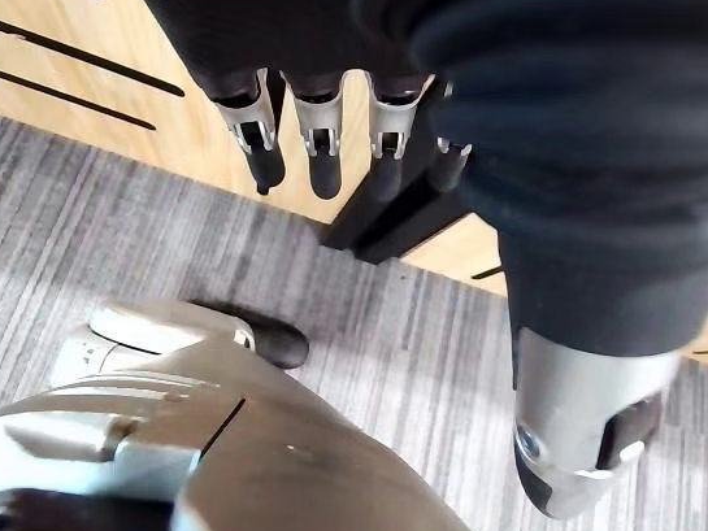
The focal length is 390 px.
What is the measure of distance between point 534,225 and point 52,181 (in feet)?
2.247

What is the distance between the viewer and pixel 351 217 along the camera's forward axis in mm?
583

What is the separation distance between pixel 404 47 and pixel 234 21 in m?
0.031

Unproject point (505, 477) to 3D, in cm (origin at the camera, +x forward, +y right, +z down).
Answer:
(68.7, 27.7, 38.6)

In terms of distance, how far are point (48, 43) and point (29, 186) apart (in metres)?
0.284

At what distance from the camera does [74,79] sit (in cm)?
41.5

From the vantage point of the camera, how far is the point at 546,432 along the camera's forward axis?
0.397ft

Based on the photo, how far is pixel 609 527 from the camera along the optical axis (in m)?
0.728

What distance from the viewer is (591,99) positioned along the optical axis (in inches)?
2.40

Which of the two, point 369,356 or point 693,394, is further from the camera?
point 693,394

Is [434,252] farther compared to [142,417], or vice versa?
[434,252]

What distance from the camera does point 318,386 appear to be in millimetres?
619

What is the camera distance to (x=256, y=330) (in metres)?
0.604

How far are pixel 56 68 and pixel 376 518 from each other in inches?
19.35

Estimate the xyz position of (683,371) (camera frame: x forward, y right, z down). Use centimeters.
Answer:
(86.1, 75.2, 24.3)

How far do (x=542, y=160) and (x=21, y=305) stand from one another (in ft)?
2.148

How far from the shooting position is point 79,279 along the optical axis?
553mm

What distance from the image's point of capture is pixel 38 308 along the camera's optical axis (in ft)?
1.739

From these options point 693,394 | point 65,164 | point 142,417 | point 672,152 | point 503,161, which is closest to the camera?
point 672,152

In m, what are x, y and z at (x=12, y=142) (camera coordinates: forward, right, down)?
(0.577, -0.477, -0.171)

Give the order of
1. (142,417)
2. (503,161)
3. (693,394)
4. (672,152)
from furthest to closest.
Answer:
(693,394) > (142,417) > (503,161) > (672,152)

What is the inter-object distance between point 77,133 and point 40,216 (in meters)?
0.141

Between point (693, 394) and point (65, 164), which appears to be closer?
point (65, 164)
